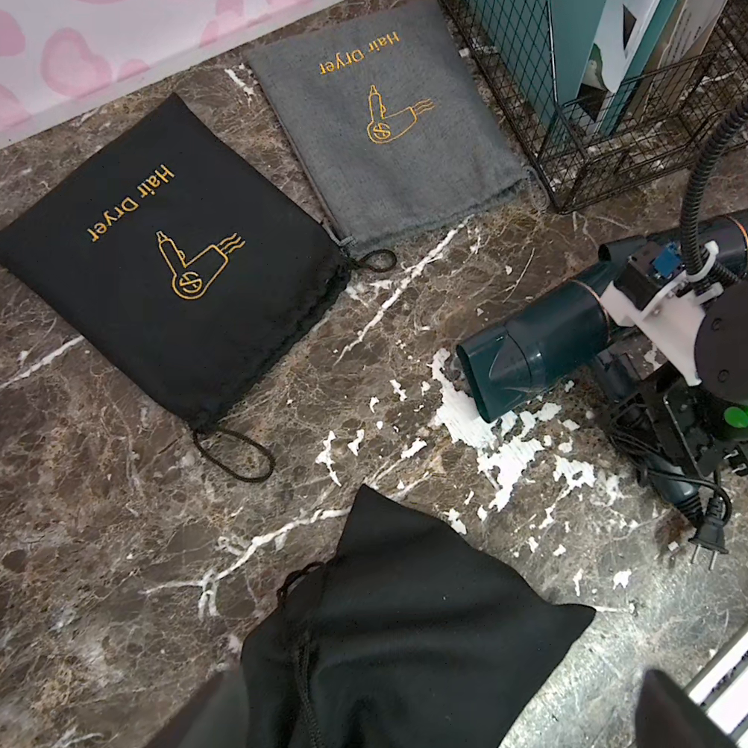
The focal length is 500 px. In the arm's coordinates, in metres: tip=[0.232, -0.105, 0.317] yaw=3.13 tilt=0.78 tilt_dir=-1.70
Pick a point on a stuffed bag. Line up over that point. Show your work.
Stuffed bag: pixel (404, 622)
Spot straight below the gripper: (391, 613)
Gap right in the image ≈ 0.009 m
Gap up in the image ≈ -0.005 m
Image right, in the arm's axes = (cos(yaw), sin(yaw)) = (cos(3.13), sin(3.13)) = (-1.000, 0.012)
Image up, in the arm's axes = (-sin(yaw), cos(yaw)) = (-0.012, -1.000)
Move = gap right × image right + gap up × image up = 0.009 × (-1.000, 0.012) + (-0.005) × (-0.012, -1.000) = (-0.009, 0.005) m
New position = tip + move = (0.232, -0.105) + (-0.009, 0.005) = (0.223, -0.100) m
Length of the move = √((-0.009)² + 0.005²) = 0.010 m
Lined up before moving (within 0.02 m)? 0.010 < 0.02, so yes
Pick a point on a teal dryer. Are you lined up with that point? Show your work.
Teal dryer: pixel (543, 342)
Spot straight below the gripper: (391, 613)
Gap right in the image ≈ 0.114 m
Gap up in the image ≈ 0.185 m
Image right, in the arm's axes = (cos(yaw), sin(yaw)) = (cos(3.13), sin(3.13)) = (-1.000, 0.012)
Image up, in the arm's axes = (-sin(yaw), cos(yaw)) = (-0.012, -1.000)
Move = gap right × image right + gap up × image up = 0.114 × (-1.000, 0.012) + 0.185 × (-0.012, -1.000) = (-0.116, -0.184) m
New position = tip + move = (0.232, -0.105) + (-0.116, -0.184) = (0.116, -0.289) m
Length of the move = √((-0.116)² + (-0.184)²) = 0.218 m
Lined up (within 0.02 m)? 0.218 ≥ 0.02, so no
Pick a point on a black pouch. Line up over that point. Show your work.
Black pouch: pixel (172, 274)
Spot straight below the gripper: (391, 613)
Gap right in the image ≈ -0.193 m
Gap up in the image ≈ 0.254 m
Image right, in the arm's axes = (cos(yaw), sin(yaw)) = (cos(3.13), sin(3.13)) = (-1.000, 0.012)
Image up, in the arm's axes = (-sin(yaw), cos(yaw)) = (-0.012, -1.000)
Move = gap right × image right + gap up × image up = -0.193 × (-1.000, 0.012) + 0.254 × (-0.012, -1.000) = (0.190, -0.256) m
New position = tip + move = (0.232, -0.105) + (0.190, -0.256) = (0.422, -0.361) m
Length of the move = √(0.190² + (-0.256)²) = 0.319 m
Lined up before moving (within 0.02 m)? 0.319 ≥ 0.02, so no
